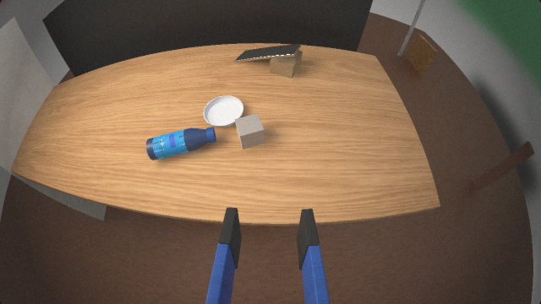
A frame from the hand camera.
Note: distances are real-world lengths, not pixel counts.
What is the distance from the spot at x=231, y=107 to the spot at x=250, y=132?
12 cm

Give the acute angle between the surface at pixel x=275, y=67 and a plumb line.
0 deg

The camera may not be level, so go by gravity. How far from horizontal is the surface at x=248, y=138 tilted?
89 deg

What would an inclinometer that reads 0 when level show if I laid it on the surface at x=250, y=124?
0 deg

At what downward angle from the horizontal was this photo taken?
60 deg

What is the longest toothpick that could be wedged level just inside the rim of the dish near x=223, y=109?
9 cm

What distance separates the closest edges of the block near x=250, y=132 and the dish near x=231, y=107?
2 cm

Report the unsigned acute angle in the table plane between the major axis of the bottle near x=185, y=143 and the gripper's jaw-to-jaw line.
16 deg

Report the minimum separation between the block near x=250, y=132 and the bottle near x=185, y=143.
4 cm

